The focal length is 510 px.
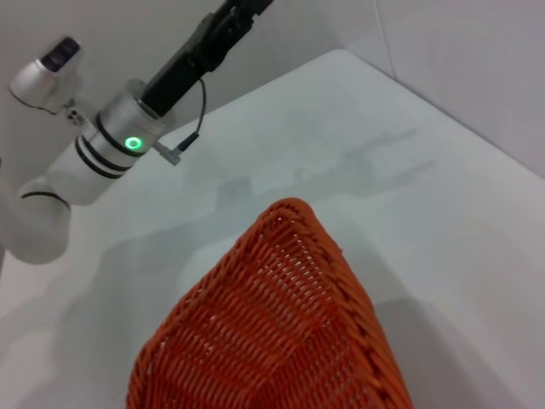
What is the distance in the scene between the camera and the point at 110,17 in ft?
2.75

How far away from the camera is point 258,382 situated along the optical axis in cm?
45.5

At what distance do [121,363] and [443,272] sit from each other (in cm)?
33.4

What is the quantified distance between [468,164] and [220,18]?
0.29 metres

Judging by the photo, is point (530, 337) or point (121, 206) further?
point (121, 206)

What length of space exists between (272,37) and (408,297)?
2.003 feet

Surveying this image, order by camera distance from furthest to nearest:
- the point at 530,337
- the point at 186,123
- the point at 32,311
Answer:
the point at 186,123
the point at 32,311
the point at 530,337

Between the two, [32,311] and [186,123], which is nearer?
[32,311]

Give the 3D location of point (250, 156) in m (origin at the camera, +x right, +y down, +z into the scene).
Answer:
(-0.039, -0.070, 0.727)

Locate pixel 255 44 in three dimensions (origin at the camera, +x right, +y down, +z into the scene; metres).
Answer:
(-0.041, -0.285, 0.915)

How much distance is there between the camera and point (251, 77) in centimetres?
96.7

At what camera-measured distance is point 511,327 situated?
399 millimetres

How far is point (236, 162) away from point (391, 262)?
1.038 feet

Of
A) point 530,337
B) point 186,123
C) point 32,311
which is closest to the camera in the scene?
point 530,337

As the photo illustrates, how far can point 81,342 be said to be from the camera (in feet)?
1.91

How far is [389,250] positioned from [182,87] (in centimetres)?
25.0

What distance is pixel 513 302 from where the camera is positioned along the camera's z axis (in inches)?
16.19

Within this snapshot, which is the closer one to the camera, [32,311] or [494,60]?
[494,60]

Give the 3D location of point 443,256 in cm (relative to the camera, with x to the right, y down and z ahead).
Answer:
(14.9, 4.6, 46.9)

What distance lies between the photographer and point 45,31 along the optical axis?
0.81 metres

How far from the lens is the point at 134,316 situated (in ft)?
1.90

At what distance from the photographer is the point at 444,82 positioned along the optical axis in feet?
1.86

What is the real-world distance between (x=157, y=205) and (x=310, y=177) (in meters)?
0.23
